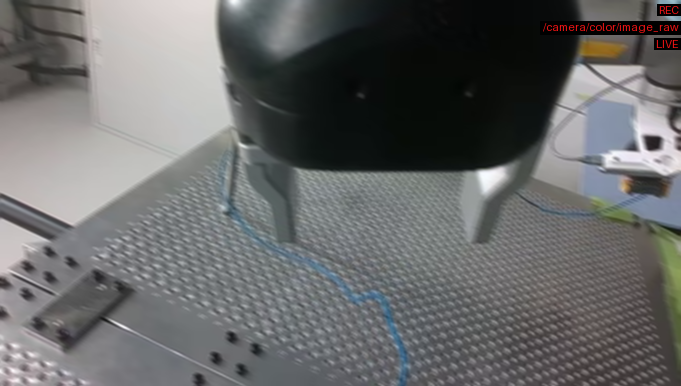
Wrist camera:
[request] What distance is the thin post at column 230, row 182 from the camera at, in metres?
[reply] That's 0.68 metres.
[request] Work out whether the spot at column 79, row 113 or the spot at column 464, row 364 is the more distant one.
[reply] The spot at column 79, row 113.
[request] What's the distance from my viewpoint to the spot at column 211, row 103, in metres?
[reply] The depth is 1.77 metres.
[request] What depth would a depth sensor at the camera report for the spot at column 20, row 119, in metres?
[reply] 1.94 metres.
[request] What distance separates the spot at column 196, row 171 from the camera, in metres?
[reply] I'd say 0.77 metres.
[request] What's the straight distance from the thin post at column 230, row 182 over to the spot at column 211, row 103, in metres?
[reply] approx 1.19 metres
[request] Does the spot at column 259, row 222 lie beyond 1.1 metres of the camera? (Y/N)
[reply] N.
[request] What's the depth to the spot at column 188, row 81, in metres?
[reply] That's 1.75 metres.
